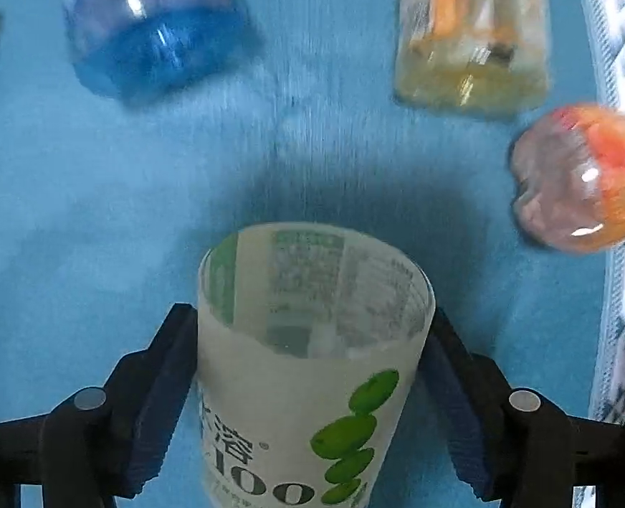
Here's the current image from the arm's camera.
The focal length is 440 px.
Where along the depth axis is the point at <244, 348>, counting from the camera? -> Roughly 8.8 cm
which is deeper the point at <593, 304> or the point at <215, 41> -> The point at <593, 304>
Looking at this photo, what's the depth of the point at <498, 135>? -> Roughly 17.7 cm
I'd like the distance from the camera to the point at <610, 214>. -> Roughly 12.8 cm
Please tell me the depth of the point at <326, 453> as seen from the camera. -> Roughly 9.3 cm
What's the z-distance of the point at <263, 54> from the camera? -> Roughly 16.7 cm
